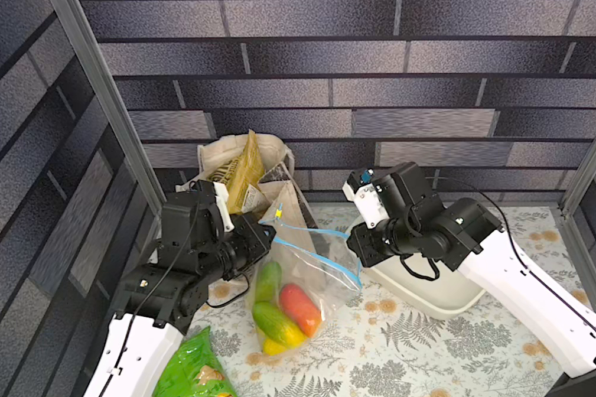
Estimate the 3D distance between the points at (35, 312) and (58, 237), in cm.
15.3
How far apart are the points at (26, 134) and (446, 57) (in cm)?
83.9
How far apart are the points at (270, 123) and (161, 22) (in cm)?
31.0
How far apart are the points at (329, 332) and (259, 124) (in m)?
0.541
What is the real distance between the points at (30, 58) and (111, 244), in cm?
42.8
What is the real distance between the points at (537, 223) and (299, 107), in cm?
72.2
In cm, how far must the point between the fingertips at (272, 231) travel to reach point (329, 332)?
35.6
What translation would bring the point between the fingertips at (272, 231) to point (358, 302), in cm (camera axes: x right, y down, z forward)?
15.5, 16.1, 30.9
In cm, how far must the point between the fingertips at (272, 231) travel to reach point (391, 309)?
42.3
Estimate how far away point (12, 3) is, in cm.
71.7
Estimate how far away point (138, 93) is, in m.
1.005
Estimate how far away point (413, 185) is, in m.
0.557
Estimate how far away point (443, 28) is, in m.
0.903
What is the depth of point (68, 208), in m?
0.867
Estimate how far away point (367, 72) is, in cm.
97.1
